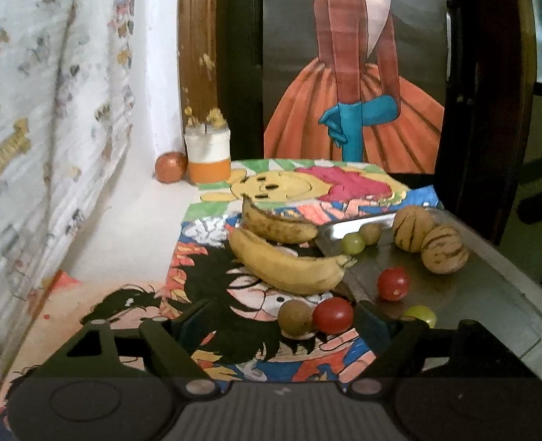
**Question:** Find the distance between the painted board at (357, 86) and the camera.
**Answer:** 0.734 meters

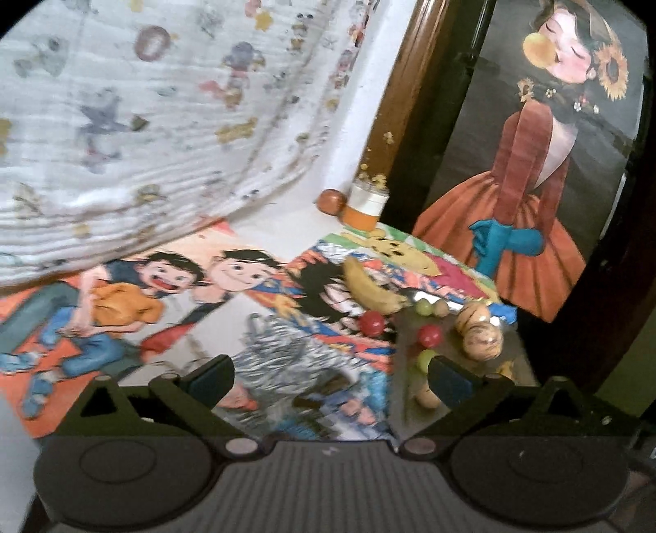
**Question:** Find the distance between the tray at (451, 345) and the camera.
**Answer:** 0.368 meters

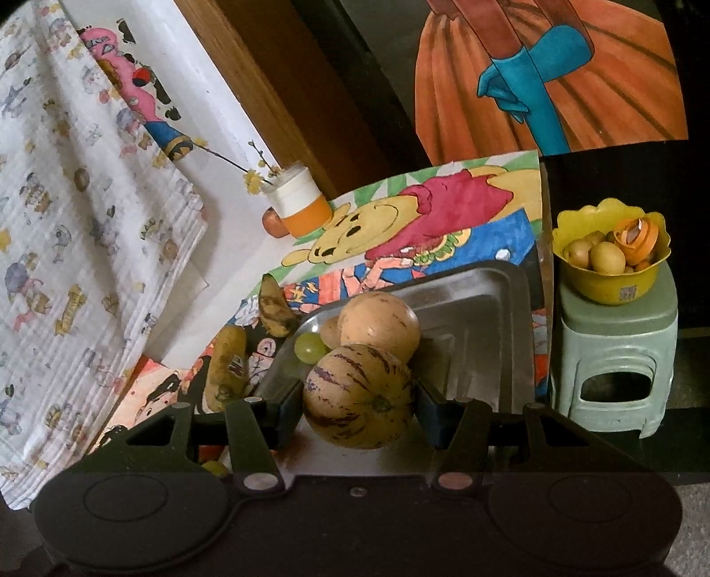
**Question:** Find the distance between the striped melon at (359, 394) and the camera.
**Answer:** 0.113 meters

